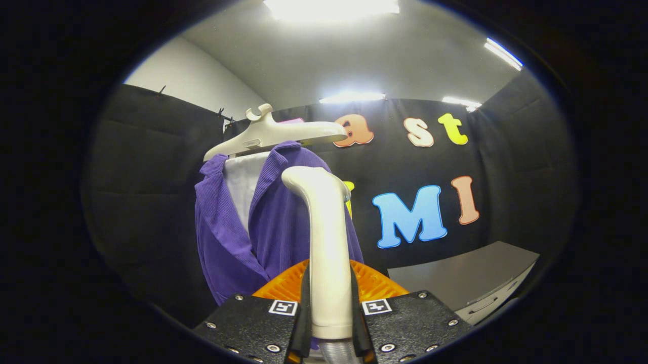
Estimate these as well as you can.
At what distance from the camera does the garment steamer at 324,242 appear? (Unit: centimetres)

It's 11.7 cm away.

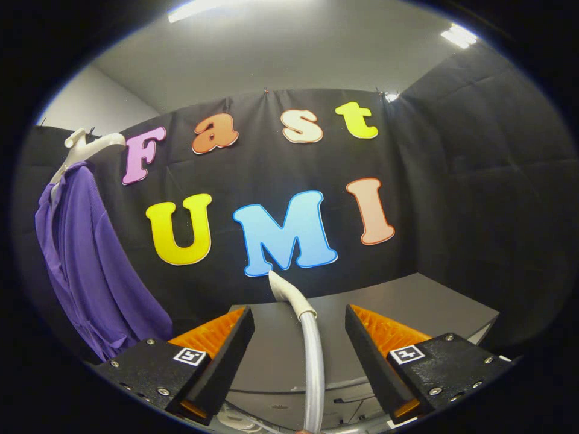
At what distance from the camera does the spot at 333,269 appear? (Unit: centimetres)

It's 69.7 cm away.

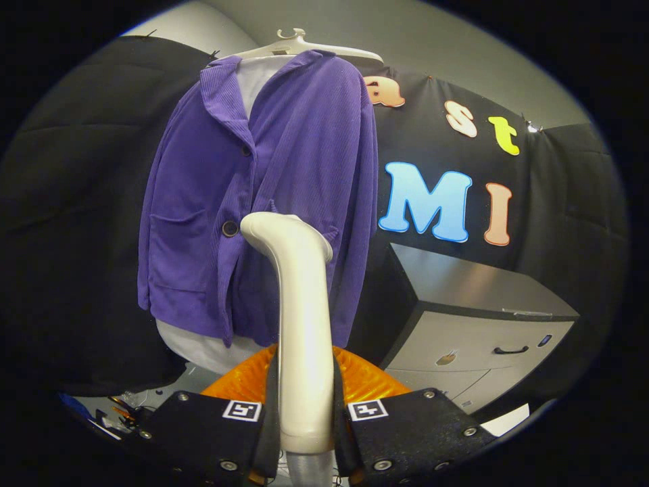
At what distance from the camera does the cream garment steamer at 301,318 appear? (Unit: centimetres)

It's 11.4 cm away.

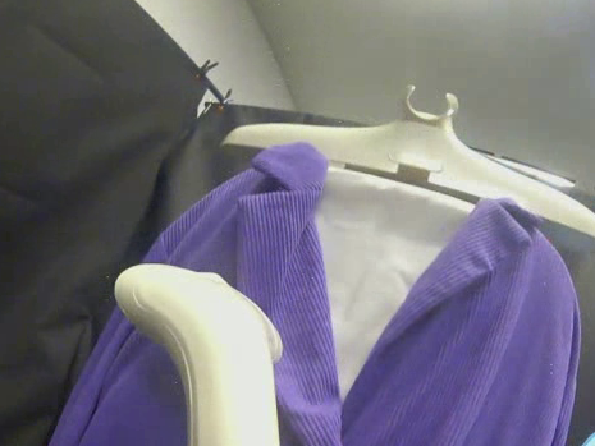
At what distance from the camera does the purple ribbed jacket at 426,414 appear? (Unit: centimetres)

It's 23.0 cm away.

